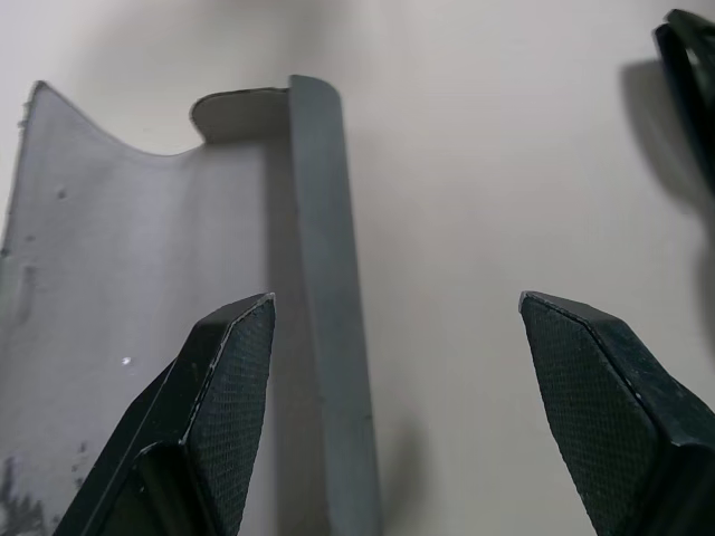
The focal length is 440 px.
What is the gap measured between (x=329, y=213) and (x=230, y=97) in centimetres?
6.3

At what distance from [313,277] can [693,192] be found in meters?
0.130

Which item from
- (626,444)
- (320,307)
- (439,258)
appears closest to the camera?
(626,444)

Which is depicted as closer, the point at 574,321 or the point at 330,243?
the point at 574,321

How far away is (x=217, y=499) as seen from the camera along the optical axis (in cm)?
6.3

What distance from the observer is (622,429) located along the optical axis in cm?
6.4

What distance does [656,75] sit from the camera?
0.543ft

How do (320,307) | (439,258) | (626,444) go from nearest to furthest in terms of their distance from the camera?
(626,444) < (320,307) < (439,258)

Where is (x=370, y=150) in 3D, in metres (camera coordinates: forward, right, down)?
(0.169, 0.004, -0.044)

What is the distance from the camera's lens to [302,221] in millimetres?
125

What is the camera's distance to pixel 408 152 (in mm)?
167

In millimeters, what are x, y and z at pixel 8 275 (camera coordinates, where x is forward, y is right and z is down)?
(157, -126, 3)

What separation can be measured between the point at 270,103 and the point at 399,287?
80 mm

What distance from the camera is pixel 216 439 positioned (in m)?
0.065

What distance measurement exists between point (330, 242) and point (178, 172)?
8.4 centimetres

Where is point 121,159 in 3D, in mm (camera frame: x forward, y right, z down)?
(184, -100, -45)

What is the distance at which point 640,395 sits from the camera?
0.062 metres

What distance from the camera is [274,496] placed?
126mm

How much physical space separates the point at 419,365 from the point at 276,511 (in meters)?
0.059

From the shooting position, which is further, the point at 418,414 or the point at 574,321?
the point at 418,414

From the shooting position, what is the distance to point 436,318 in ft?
0.468

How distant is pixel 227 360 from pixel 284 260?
8.4cm

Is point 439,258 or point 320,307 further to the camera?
point 439,258
